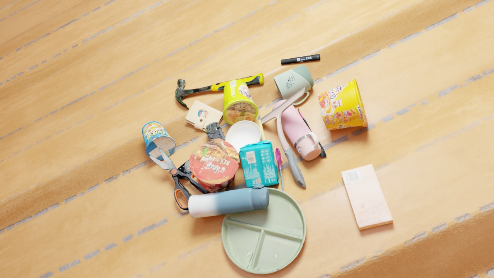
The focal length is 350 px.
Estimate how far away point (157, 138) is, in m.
1.11
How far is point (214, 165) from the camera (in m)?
0.96
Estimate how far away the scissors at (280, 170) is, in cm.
99.3
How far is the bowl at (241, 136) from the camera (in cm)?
107.0
